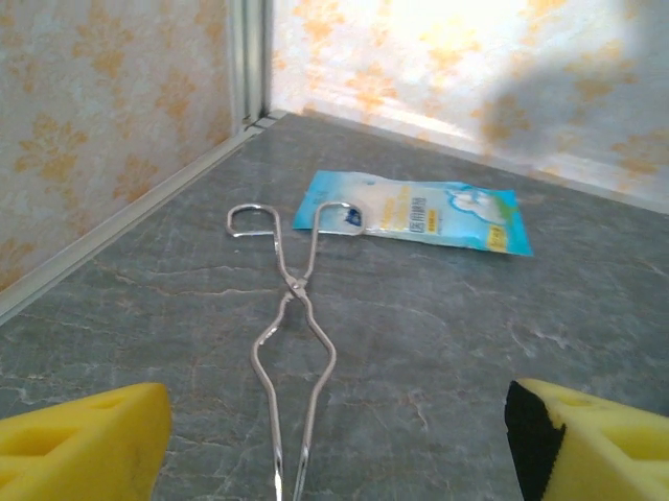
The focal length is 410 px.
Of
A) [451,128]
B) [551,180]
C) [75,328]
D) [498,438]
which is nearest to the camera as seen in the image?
[498,438]

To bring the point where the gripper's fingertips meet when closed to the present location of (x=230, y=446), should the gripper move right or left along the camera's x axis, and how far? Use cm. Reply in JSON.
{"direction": "left", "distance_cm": 4.6}

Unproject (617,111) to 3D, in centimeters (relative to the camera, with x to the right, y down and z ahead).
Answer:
(27.7, -13.5, 39.1)

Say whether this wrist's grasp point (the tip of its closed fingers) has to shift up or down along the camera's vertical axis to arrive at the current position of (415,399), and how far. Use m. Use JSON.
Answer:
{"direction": "down", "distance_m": 0.043}

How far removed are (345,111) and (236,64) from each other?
137 mm

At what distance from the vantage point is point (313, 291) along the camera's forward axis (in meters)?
0.265

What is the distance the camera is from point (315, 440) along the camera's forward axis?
0.631ft

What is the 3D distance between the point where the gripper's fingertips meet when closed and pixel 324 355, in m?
0.137

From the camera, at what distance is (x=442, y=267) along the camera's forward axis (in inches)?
11.65

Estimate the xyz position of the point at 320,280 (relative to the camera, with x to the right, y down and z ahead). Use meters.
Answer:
(-0.006, 0.019, 0.274)

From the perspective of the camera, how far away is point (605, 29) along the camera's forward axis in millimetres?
362

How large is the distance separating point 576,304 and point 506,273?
4.9cm

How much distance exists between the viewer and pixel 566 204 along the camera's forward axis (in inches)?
15.15

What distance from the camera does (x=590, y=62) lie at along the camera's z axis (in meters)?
0.379

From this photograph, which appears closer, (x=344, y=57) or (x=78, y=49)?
(x=78, y=49)

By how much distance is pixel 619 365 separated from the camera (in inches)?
9.61

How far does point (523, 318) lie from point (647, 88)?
0.277m

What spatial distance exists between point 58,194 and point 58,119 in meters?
0.058

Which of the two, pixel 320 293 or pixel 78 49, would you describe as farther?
pixel 78 49

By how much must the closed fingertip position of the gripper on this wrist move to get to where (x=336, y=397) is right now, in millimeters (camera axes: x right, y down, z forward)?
(2, 40, 117)

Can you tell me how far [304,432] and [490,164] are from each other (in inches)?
14.27

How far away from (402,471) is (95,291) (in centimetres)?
20.0

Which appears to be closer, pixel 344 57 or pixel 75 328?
pixel 75 328

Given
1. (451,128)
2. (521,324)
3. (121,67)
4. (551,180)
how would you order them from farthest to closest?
(451,128) → (551,180) → (121,67) → (521,324)

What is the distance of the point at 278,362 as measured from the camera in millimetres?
222

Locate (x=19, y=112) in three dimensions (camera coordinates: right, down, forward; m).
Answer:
(-0.206, -0.093, 0.271)

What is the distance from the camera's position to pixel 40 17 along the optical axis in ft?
0.870
